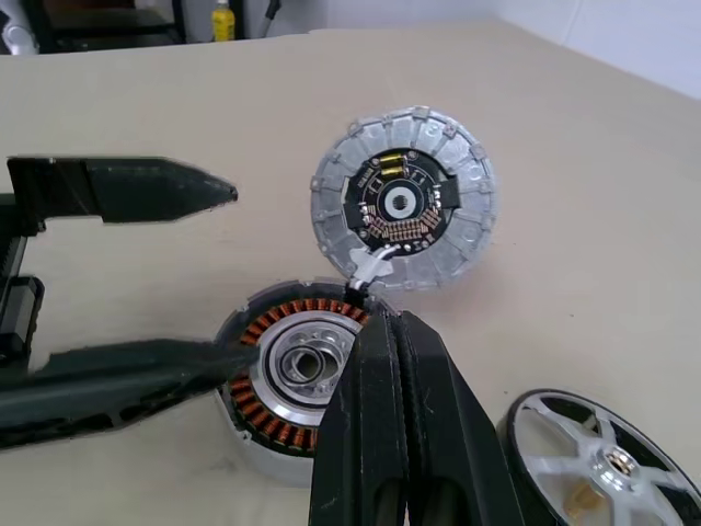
[request] Find the depth of the lid.
[reply] 21.1 centimetres
[request] How about the lid, does it exceed 7 centimetres across? Answer yes or no.
[reply] Yes
